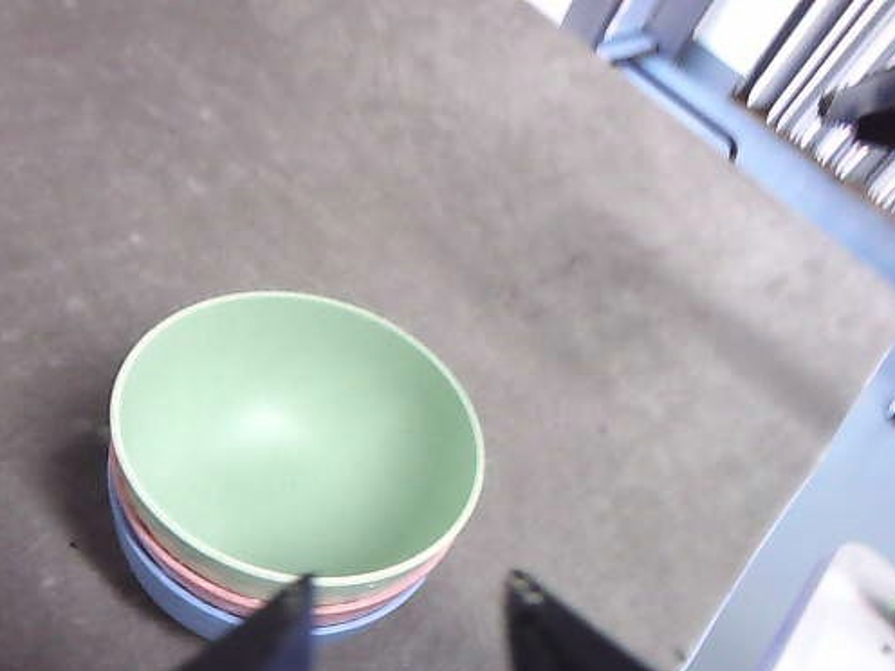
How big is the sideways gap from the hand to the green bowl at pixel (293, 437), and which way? left by 0.060 metres
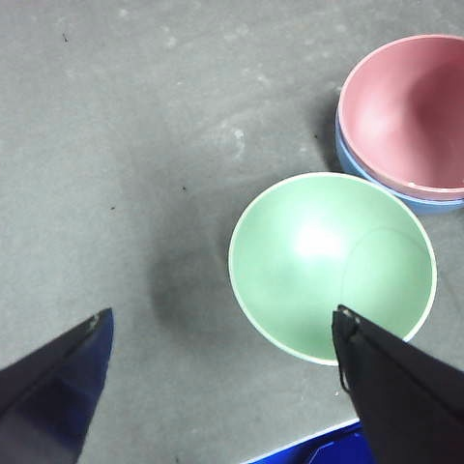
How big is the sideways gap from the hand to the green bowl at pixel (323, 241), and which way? right by 0.088 metres
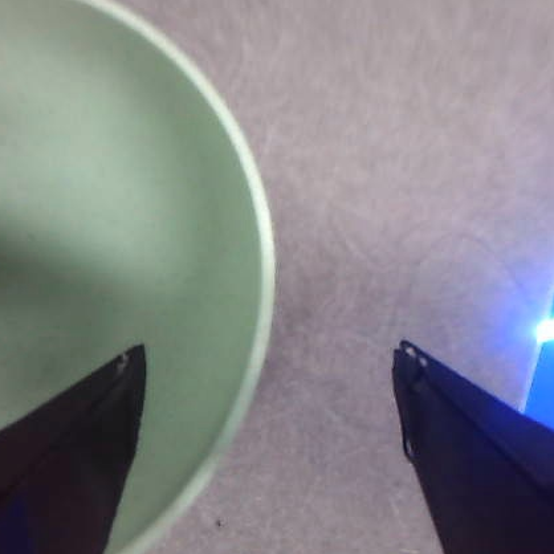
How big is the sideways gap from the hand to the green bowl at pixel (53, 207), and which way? left by 0.080 metres
